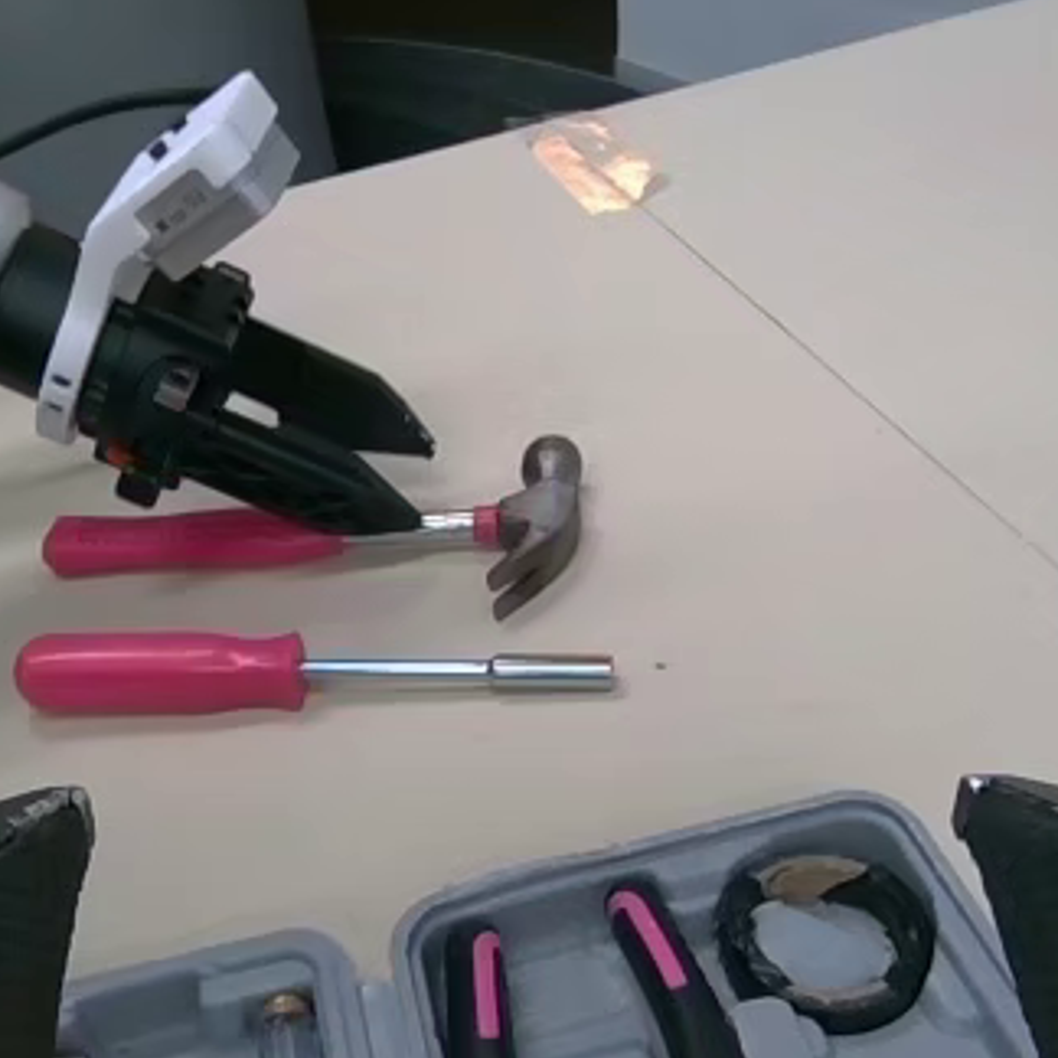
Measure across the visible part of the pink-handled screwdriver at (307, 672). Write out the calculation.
Actual size ≈ 16.9 cm
Edges: (14, 672), (612, 672)
Size in pixels = 612 − 14 = 598 px
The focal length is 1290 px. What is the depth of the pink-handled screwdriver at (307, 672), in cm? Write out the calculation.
Distance = focal length × actual size / size in pixels = 1290 × 16.9 / 598 = 36.5 cm
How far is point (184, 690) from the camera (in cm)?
36.5
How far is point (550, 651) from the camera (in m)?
0.369
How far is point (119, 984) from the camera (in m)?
0.280
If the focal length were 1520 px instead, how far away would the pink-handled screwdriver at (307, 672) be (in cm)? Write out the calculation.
Distance = focal length × actual size / size in pixels = 1520 × 16.9 / 598 = 43.0 cm
